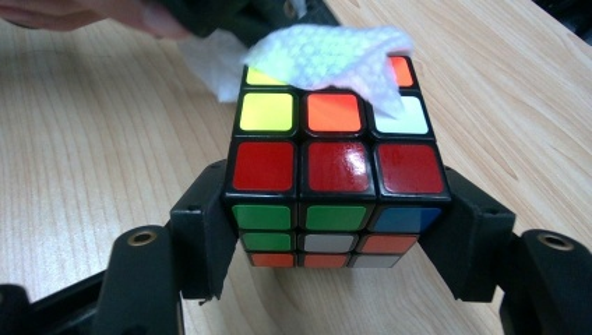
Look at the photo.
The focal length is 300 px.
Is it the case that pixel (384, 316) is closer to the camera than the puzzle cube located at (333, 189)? No.
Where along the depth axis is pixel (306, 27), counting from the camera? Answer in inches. 3.4 in from the camera.
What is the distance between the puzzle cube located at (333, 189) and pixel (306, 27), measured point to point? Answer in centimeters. ~5.1 cm
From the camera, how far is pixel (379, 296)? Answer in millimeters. About 135 mm.
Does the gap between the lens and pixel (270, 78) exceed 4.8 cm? Yes.
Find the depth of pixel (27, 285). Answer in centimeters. It's roughly 11.7 cm from the lens.
